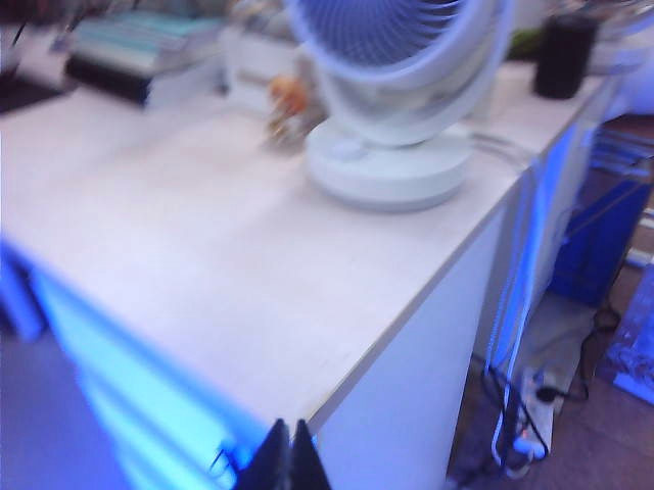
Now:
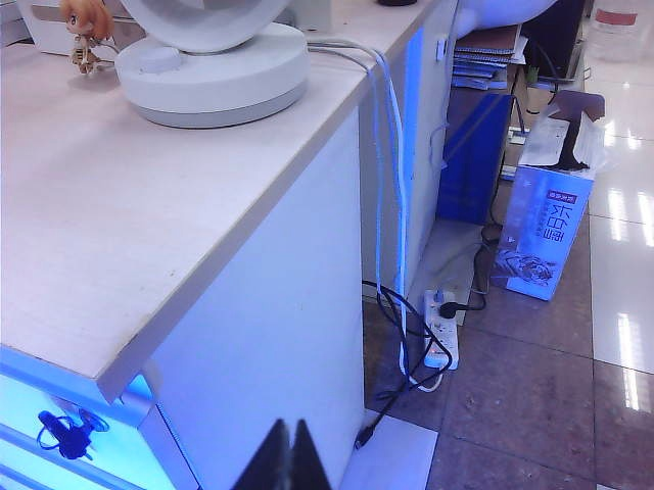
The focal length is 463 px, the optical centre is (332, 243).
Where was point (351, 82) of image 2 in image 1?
[504, 182]
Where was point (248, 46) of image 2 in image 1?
[421, 144]
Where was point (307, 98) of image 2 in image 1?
[463, 194]
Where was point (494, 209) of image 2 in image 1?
[611, 294]
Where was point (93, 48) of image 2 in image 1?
[287, 120]
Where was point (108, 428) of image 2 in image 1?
hidden
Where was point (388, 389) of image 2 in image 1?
[471, 463]
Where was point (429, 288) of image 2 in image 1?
[529, 366]
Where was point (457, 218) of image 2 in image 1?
[569, 297]
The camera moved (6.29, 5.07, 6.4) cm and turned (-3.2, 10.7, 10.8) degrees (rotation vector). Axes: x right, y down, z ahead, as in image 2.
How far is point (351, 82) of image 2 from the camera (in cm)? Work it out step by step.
In image 1: (504, 182)
Lens distortion: small
With the camera's turn undone = (504, 182) rotated by (3.2, -10.7, -10.8) degrees = (397, 137)
Disparity in y = 137 - 82 = 55 px
Pixels from centre = 137 - 243 = -106 px
Depth = (focal length * move down - pixels from centre * move ahead) / disparity = (463 * 5.07 - (-106) * 6.4) / 55 = (2347.41 - (-678.4)) / 55 = 3025.81 / 55 = 55.0 cm
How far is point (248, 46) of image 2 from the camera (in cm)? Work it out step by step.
In image 1: (421, 144)
Lens distortion: small
With the camera's turn undone = (421, 144) rotated by (3.2, -10.7, -10.8) degrees = (312, 111)
Disparity in y = 111 - 46 = 65 px
Pixels from centre = 111 - 243 = -132 px
Depth = (focal length * move down - pixels from centre * move ahead) / disparity = (463 * 5.07 - (-132) * 6.4) / 65 = (2347.41 - (-844.8)) / 65 = 3192.21 / 65 = 49.1 cm
